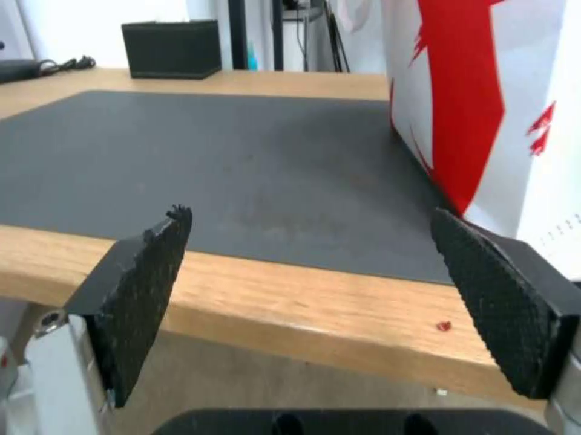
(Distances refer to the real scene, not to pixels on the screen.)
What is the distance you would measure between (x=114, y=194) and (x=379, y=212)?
296 millimetres

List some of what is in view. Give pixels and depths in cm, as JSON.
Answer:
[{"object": "tiny red scrap", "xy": [444, 326], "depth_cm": 20.3}, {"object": "bag", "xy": [485, 90], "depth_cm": 20.5}]

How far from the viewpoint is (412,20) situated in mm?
265

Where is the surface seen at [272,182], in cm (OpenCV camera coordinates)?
(-2.2, -3.0, 34.6)

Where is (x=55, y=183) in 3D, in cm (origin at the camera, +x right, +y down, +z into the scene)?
(-29.0, -3.0, 35.9)

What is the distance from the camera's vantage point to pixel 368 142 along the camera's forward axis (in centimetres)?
41.7

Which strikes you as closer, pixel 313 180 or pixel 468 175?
pixel 468 175

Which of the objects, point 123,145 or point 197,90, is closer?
point 123,145

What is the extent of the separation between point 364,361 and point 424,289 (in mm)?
67

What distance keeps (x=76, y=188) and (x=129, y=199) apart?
0.262 ft

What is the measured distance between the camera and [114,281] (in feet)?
0.265

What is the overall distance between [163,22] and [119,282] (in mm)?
844

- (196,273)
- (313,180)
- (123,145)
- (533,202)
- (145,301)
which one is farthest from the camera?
(123,145)

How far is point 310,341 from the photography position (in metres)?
0.207

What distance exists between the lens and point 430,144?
0.280m

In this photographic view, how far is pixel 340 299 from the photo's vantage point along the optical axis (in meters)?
0.224

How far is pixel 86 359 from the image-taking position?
0.068m

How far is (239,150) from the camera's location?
16.21 inches
